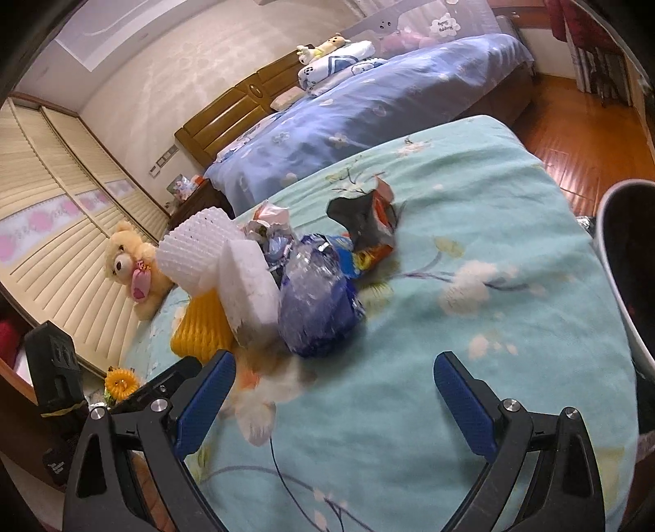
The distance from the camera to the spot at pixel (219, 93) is 1641mm.
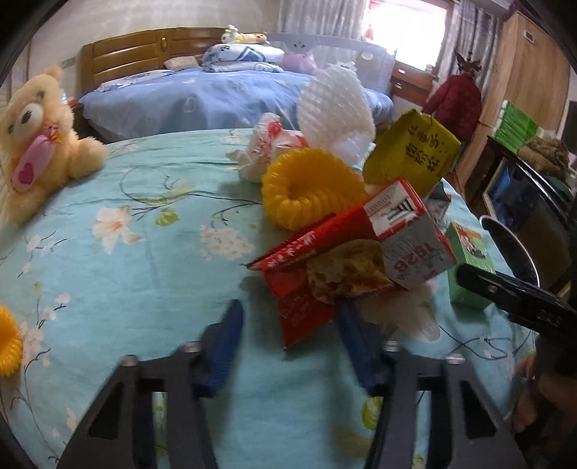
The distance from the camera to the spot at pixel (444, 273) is 174mm.
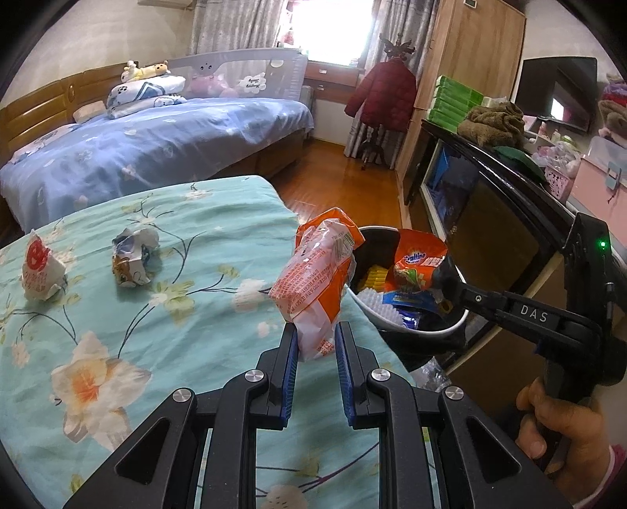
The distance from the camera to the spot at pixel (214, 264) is 220mm.
